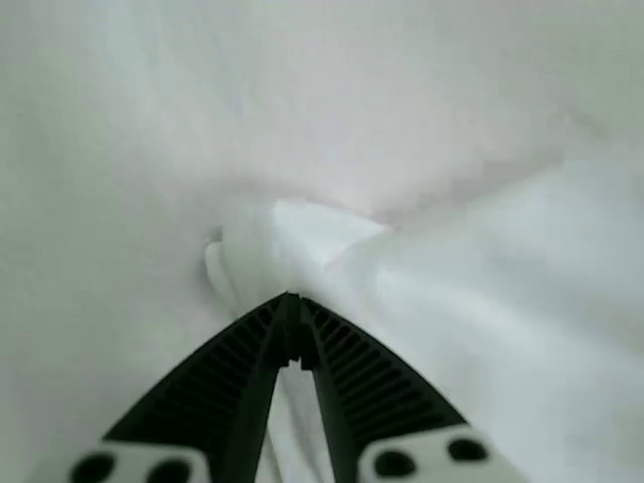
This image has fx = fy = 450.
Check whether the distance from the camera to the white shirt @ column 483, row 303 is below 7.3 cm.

no

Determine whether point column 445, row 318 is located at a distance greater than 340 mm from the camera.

no

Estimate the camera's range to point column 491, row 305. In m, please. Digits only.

0.148

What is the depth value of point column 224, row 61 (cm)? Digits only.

14.2

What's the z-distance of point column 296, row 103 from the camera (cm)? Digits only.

14.2

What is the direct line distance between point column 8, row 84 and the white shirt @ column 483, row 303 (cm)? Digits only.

17.3

